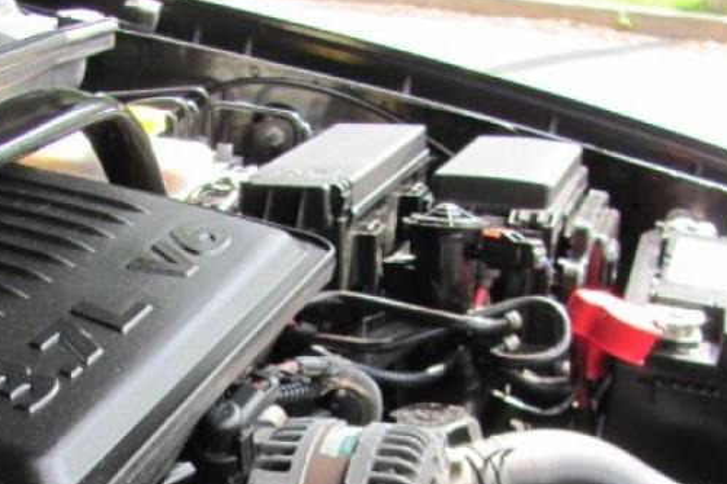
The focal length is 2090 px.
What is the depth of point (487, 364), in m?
1.56
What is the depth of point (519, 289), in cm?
160.7
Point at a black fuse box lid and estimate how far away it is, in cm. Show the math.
Location: (343, 164)
Edge pixels: (243, 189), (425, 147)
Size in the image = sqrt((425 - 243)^2 + (189 - 147)^2) = 187 px
True size ≈ 14.9 cm
Depth = focal length * true size / size in the image = 2090 * 14.9 / 187 = 166.5 cm
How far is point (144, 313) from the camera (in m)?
1.10
